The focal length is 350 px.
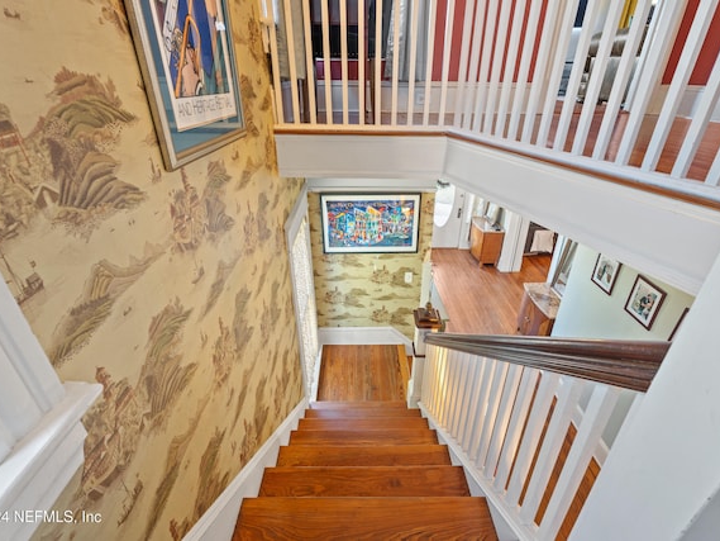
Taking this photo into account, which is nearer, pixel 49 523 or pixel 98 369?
pixel 49 523

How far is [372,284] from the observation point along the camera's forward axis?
4521 mm

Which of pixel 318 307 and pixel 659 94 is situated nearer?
pixel 659 94

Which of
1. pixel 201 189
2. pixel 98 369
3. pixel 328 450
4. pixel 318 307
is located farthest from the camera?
pixel 318 307

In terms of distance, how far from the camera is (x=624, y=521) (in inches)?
22.8

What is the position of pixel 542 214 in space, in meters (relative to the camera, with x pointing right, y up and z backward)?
(0.77, 0.24, -1.46)

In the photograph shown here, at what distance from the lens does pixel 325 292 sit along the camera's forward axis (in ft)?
15.0

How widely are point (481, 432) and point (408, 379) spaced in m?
2.94

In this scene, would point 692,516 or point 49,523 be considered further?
point 49,523

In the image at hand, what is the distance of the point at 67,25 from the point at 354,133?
1.58 metres

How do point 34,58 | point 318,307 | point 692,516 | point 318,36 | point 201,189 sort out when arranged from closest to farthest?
point 692,516
point 34,58
point 201,189
point 318,36
point 318,307

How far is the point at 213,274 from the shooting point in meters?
1.24

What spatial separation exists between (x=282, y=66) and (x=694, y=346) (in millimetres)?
2292

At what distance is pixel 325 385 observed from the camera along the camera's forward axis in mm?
4284

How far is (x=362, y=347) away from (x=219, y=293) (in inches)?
146

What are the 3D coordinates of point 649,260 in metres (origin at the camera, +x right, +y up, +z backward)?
(0.92, 0.03, -1.08)

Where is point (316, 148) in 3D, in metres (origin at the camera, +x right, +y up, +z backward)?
(-0.26, 0.74, -2.14)

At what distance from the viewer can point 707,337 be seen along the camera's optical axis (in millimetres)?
439

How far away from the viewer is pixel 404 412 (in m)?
3.06

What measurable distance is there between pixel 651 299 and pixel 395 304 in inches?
108

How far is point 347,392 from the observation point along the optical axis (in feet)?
13.9

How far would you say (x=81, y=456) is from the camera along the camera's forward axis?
59cm

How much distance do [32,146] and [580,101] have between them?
4.25m
